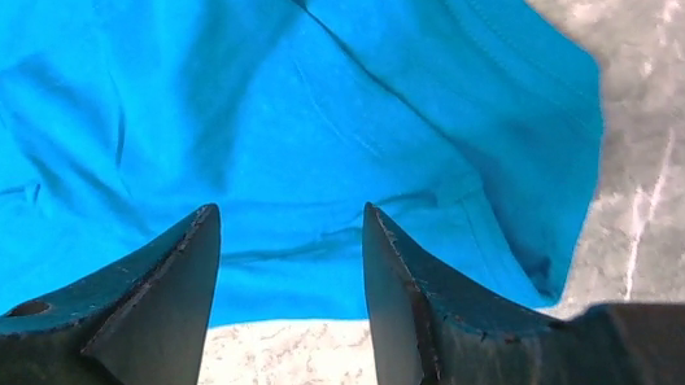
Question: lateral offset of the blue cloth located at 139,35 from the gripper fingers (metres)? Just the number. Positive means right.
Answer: -0.071

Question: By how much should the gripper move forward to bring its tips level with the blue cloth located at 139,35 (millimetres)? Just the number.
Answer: 107

